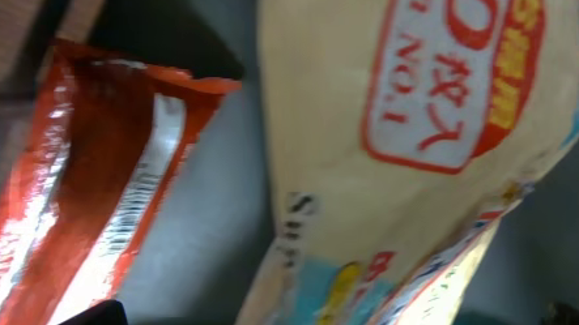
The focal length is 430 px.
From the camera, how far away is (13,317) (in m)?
0.127

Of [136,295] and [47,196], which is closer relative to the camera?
[47,196]

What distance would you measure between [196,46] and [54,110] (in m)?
0.044

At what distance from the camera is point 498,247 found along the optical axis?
152 mm

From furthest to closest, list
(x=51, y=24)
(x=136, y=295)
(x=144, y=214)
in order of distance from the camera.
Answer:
(x=136, y=295), (x=144, y=214), (x=51, y=24)

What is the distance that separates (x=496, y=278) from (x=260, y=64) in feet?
0.388

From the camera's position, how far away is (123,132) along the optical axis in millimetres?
115

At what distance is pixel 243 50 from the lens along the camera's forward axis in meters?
0.134

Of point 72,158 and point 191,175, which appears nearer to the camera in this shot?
point 72,158

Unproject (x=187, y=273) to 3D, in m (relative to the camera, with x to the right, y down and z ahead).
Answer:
(-0.036, 0.040, 0.153)

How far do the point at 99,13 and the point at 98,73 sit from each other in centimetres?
1.8

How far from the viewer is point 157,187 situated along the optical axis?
0.414 feet

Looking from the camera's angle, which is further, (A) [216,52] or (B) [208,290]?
(B) [208,290]

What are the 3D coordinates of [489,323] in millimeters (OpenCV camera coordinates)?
(80, 64, 160)

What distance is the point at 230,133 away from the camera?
141 mm

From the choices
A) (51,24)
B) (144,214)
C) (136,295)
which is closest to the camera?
(51,24)

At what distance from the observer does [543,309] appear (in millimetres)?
160

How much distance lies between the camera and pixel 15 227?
0.115 metres

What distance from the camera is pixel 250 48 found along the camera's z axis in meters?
0.135

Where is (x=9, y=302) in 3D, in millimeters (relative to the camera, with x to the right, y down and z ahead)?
(-78, 39, 124)

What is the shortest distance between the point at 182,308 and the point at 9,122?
8.7 cm

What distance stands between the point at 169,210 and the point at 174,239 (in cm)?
1.1

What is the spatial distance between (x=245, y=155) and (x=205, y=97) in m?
0.026
